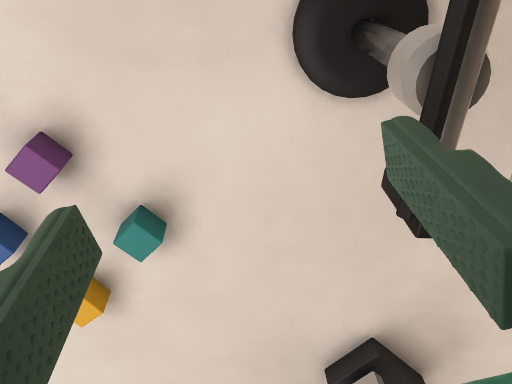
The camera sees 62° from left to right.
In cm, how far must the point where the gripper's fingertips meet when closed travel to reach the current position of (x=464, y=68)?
12.3

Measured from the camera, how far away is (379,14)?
0.329 meters

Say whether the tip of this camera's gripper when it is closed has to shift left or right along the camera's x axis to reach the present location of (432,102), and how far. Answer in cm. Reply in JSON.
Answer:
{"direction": "right", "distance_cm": 7.8}

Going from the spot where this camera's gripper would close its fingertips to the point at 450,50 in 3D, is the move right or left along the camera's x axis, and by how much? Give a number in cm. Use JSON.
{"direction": "right", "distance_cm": 8.0}

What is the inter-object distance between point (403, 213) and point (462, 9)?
8.6 centimetres

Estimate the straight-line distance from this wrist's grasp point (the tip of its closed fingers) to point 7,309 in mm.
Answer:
74

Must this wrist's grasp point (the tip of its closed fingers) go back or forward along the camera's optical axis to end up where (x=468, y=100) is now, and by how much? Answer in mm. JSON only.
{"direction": "forward", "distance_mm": 53}

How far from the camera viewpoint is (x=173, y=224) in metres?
0.432

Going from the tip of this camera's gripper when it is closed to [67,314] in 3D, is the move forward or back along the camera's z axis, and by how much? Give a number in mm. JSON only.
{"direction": "back", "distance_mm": 23}

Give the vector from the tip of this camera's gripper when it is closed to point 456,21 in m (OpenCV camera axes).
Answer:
(0.080, -0.062, 0.008)

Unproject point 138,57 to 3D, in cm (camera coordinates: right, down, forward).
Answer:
(-9.8, -11.2, 35.2)

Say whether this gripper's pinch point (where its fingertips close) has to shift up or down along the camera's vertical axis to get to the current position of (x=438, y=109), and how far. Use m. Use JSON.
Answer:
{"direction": "up", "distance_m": 0.033}

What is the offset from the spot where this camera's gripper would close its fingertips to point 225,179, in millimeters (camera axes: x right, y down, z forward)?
(-22, -12, 265)

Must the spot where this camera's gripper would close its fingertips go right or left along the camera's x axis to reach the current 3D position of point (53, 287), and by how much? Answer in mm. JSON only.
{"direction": "left", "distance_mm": 49}

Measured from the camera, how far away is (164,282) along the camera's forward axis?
1.532 feet

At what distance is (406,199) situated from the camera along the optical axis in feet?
0.420

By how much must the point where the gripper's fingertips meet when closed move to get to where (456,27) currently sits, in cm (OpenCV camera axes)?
(8.1, -6.0, 0.8)

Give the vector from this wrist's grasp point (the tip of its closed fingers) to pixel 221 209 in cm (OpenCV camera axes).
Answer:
(-2.7, 1.8, 28.0)
